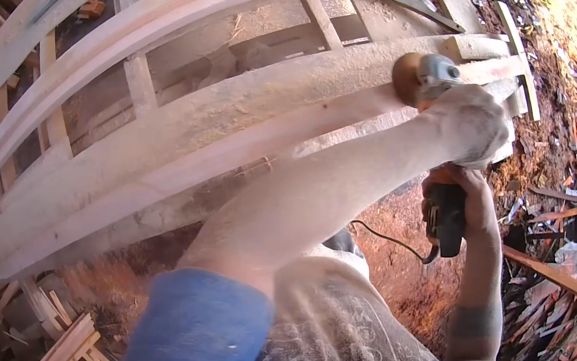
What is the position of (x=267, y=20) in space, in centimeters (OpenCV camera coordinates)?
(-11.1, -86.8, 118.4)

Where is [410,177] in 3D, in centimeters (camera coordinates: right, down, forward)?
(10.9, -0.4, 21.2)

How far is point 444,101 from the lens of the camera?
8.91 inches

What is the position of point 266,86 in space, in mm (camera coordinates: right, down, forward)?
(-38, -163, 421)

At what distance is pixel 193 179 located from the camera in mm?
318

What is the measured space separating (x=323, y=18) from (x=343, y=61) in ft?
0.463

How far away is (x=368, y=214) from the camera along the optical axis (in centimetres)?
136.4

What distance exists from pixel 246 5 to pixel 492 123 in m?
0.491

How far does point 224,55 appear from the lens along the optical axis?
2.490 feet

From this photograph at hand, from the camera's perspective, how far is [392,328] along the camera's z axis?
0.236 m

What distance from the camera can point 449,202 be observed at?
28.0cm

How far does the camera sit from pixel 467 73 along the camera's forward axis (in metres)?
0.357

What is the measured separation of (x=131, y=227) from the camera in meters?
0.423

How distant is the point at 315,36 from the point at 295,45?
0.068 m

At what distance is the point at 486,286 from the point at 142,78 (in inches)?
28.31

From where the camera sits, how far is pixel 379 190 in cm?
20.7
